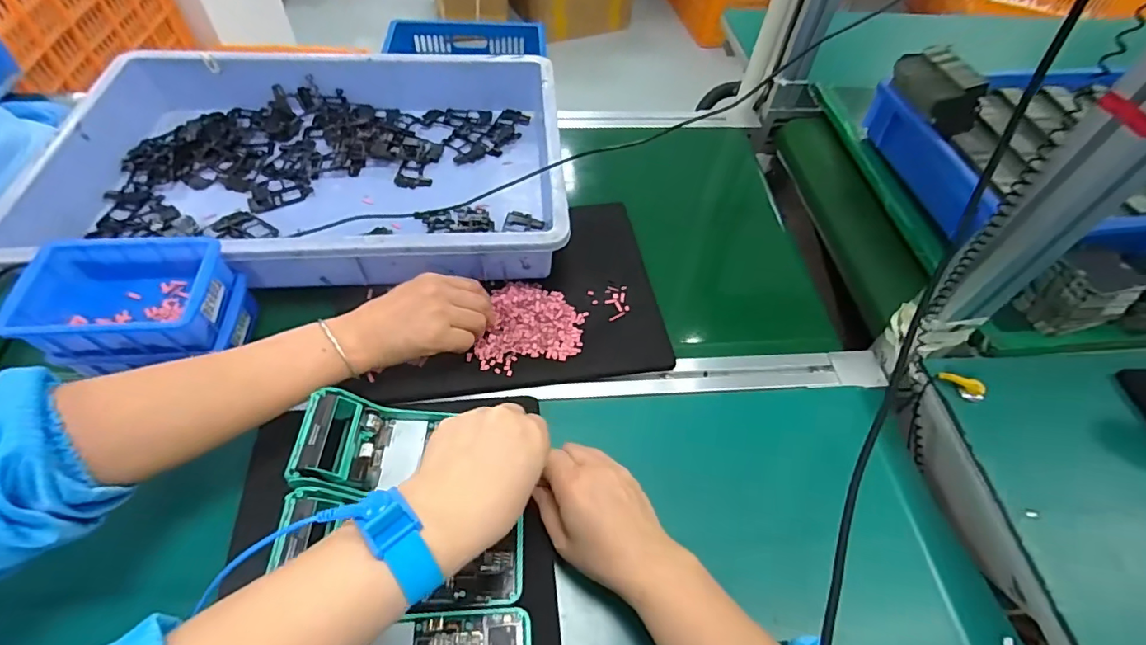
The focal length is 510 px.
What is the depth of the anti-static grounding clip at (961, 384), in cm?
49.9
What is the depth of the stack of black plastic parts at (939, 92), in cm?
63.6
